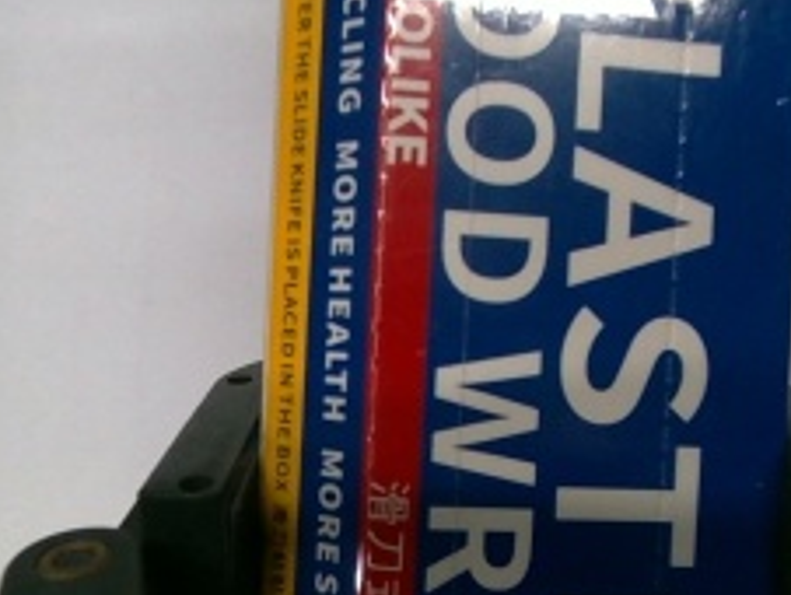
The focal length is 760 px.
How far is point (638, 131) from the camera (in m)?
0.06
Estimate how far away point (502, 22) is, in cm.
6.2
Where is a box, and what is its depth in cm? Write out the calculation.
Location: (544, 92)
Opposite edges: (271, 342), (785, 367)
Apparent span = √((785 − 271)² + (367 − 342)²) = 515 px
Physical span ≈ 4.4 cm
Depth = focal length × physical span ÷ apparent span = 760 × 4.4 ÷ 515 = 6.5 cm
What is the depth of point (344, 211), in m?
0.06
